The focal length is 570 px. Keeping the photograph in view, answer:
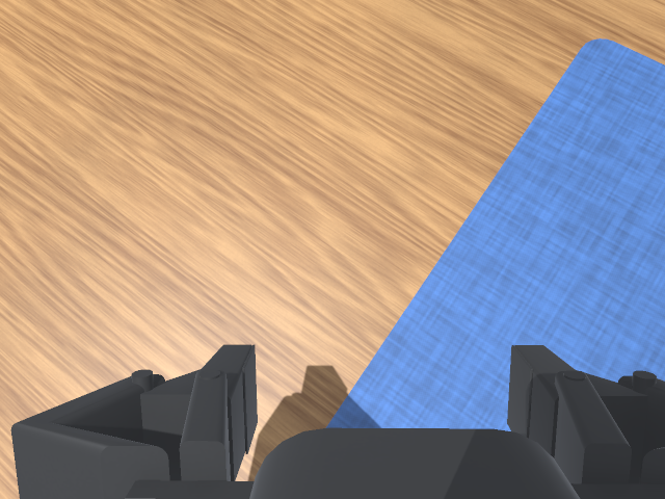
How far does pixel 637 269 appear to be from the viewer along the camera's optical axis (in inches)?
7.95

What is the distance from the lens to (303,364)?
0.203 metres

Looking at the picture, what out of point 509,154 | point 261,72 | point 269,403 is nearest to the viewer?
point 269,403

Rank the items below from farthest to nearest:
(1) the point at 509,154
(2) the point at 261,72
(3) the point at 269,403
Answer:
1. (2) the point at 261,72
2. (1) the point at 509,154
3. (3) the point at 269,403

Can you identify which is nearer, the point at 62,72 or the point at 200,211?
the point at 200,211

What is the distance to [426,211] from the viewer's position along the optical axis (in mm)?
217

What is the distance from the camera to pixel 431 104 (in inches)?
9.09

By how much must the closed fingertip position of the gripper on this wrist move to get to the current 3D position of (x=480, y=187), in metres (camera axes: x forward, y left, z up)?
(0.065, -0.044, 0.060)

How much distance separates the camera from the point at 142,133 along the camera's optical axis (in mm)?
238

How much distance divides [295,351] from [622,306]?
0.382ft

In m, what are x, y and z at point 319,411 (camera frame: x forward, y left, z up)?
(0.197, 0.005, -0.056)

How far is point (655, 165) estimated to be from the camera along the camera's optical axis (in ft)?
0.700

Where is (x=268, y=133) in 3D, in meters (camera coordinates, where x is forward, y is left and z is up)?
(0.233, 0.026, 0.048)

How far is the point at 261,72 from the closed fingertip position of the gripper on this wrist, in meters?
0.150

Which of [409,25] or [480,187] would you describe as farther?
[409,25]

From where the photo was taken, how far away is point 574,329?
0.648 ft

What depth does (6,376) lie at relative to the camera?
0.210 meters

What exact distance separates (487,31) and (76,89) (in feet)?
0.588

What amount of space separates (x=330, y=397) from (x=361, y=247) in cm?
5.6

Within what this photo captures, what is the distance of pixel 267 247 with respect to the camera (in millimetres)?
217

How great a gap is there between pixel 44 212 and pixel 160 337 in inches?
2.92

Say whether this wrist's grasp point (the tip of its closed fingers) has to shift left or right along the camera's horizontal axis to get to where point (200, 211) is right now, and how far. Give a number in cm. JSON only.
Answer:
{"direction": "left", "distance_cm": 6.6}

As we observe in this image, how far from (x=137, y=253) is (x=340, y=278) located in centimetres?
8.0

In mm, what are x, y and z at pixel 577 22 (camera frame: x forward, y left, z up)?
(237, -103, 95)

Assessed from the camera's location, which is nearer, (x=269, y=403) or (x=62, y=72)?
(x=269, y=403)

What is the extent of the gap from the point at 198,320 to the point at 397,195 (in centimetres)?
8.9
